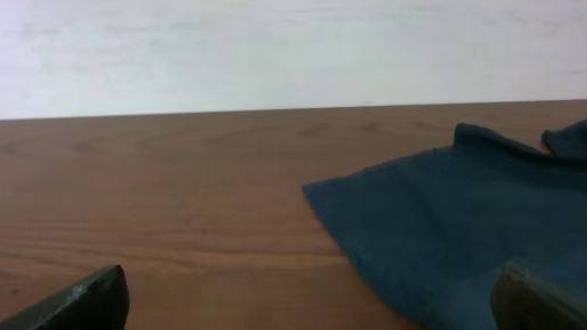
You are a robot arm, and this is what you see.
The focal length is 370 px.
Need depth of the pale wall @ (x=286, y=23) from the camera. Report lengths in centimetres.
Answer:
54.4 cm
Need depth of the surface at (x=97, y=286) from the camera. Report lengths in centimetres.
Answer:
8.4 cm
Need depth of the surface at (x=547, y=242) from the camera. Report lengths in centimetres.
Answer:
27.6 cm
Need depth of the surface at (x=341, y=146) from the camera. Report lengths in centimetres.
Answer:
49.7 cm
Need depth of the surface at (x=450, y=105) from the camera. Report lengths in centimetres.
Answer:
59.1 cm
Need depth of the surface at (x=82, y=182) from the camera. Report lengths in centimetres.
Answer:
45.8 cm
